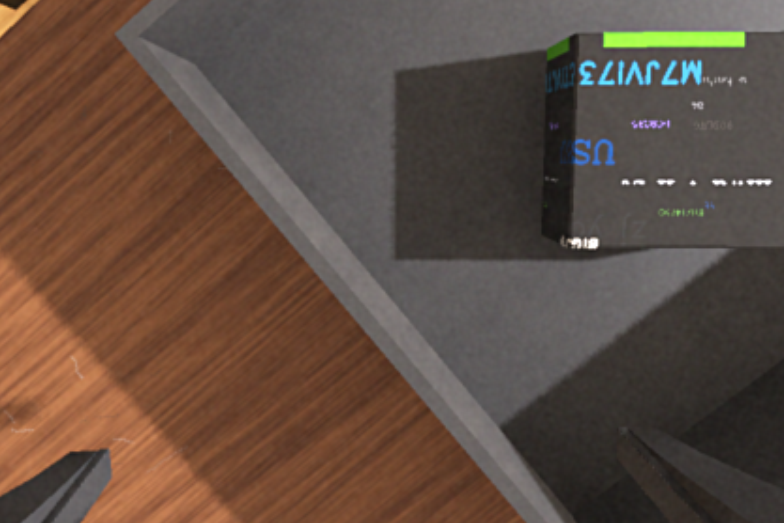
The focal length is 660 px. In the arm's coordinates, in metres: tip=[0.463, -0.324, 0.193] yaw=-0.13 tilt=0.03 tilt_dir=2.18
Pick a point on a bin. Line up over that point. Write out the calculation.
Bin: at (440, 123)
Going straight down, the gripper lands at: (362, 322)
Gap right in the picture ≈ 0.029 m
Gap up in the picture ≈ 0.067 m
Picture right, in the arm's axes = (cos(yaw), sin(yaw)) = (cos(-0.13), sin(-0.13)) = (0.992, -0.130)
Picture up, in the arm's axes = (-sin(yaw), cos(yaw)) = (0.130, 0.992)
Move = gap right · picture right + gap up · picture up = 0.029 · (0.992, -0.130) + 0.067 · (0.130, 0.992) = (0.037, 0.063) m
Target = tip + move = (0.463, -0.324) + (0.037, 0.063) = (0.500, -0.261) m
Length of the move = √(0.037² + 0.063²) = 0.073 m
Lined up before moving (within 0.02 m)? 0.073 ≥ 0.02, so no
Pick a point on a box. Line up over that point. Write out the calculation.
Box: at (672, 140)
Going straight down, the gripper lands at: (362, 322)
Gap right in the picture ≈ 0.090 m
Gap up in the picture ≈ 0.058 m
Picture right, in the arm's axes = (cos(yaw), sin(yaw)) = (cos(-0.13), sin(-0.13)) = (0.992, -0.130)
Picture up, in the arm's axes = (-sin(yaw), cos(yaw)) = (0.130, 0.992)
Move = gap right · picture right + gap up · picture up = 0.090 · (0.992, -0.130) + 0.058 · (0.130, 0.992) = (0.097, 0.046) m
Target = tip + move = (0.463, -0.324) + (0.097, 0.046) = (0.560, -0.278) m
Length of the move = √(0.097² + 0.046²) = 0.107 m
Lined up before moving (within 0.02 m)? 0.107 ≥ 0.02, so no
